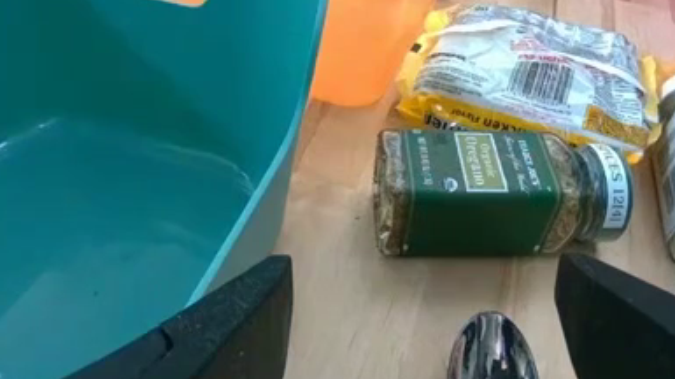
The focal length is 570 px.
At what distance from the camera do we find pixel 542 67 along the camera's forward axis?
0.930 ft

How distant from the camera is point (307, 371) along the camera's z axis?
0.217 metres

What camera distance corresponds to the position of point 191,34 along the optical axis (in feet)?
0.814

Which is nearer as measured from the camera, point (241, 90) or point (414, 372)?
point (414, 372)

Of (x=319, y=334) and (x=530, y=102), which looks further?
(x=530, y=102)

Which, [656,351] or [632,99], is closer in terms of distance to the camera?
[656,351]

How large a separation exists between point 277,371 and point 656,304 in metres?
0.060

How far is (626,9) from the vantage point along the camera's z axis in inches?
16.56

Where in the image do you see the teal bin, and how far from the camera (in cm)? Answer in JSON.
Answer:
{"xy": [23, 155], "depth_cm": 28.3}

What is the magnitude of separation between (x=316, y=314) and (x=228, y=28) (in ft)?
0.406

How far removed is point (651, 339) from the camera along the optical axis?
0.242 feet

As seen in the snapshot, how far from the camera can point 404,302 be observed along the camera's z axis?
0.783ft

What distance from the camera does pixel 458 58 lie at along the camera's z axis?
11.36 inches

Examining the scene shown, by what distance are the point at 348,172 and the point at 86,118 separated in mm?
135

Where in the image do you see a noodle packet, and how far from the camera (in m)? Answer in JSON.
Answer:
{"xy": [539, 67], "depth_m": 0.283}

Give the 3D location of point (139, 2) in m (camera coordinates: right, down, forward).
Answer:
(-0.085, -0.080, 0.248)

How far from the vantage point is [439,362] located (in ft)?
0.724

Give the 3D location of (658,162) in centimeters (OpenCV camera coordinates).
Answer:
(16.7, -1.4, 28.2)

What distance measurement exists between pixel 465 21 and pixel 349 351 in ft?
0.627
